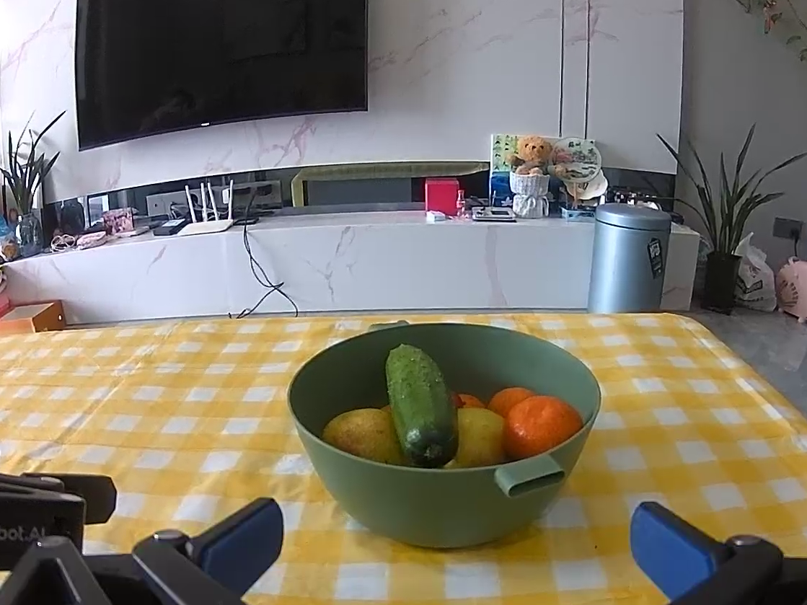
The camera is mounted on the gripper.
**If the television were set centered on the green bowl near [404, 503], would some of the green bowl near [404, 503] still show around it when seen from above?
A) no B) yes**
A) no

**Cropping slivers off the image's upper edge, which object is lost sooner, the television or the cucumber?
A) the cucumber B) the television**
B) the television

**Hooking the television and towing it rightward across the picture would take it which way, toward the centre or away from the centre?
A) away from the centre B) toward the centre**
B) toward the centre

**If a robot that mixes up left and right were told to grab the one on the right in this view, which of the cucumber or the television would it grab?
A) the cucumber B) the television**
B) the television

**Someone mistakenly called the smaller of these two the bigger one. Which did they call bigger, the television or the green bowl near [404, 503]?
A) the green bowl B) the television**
A) the green bowl

